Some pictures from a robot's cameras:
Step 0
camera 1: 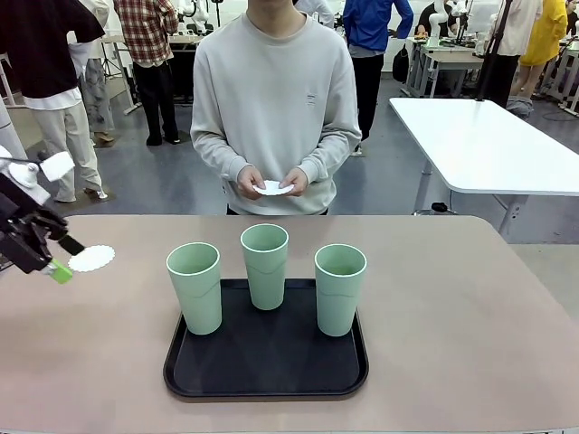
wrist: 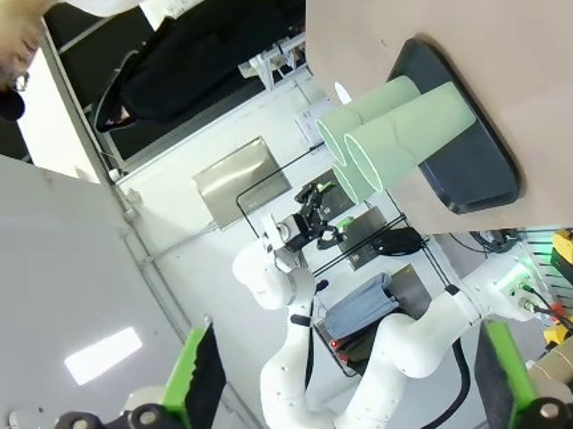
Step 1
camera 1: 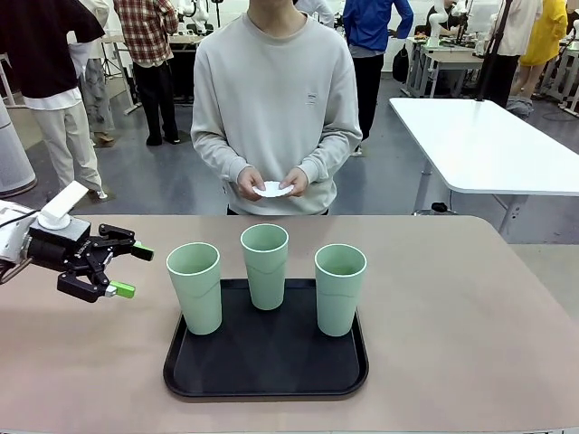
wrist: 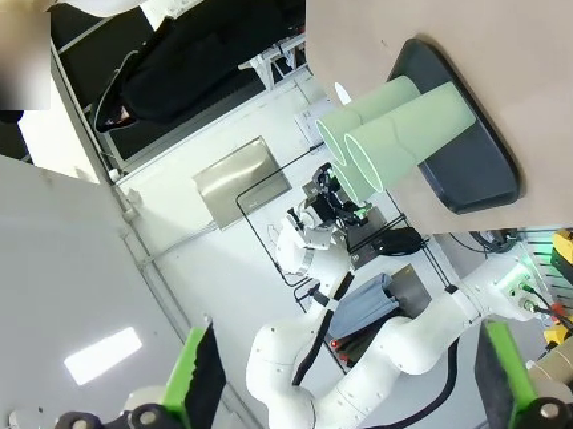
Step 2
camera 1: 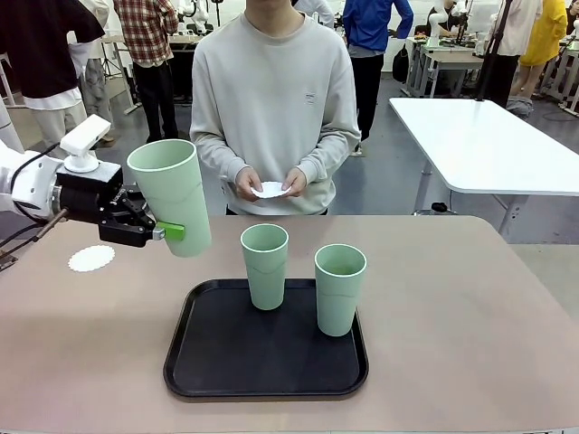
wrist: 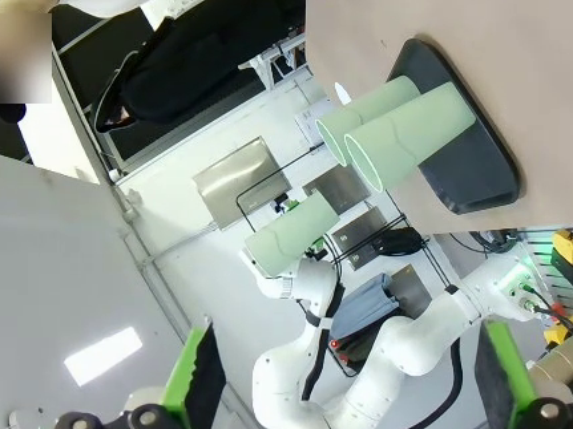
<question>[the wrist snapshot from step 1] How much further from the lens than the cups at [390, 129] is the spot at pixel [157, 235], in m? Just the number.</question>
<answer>4.03</answer>
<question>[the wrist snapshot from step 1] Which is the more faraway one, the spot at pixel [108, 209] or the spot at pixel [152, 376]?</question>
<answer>spot at pixel [108, 209]</answer>
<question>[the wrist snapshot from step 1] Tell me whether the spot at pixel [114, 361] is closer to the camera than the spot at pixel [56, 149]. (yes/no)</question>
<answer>yes</answer>
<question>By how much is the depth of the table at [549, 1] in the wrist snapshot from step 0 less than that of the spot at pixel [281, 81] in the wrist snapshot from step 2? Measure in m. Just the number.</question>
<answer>4.22</answer>
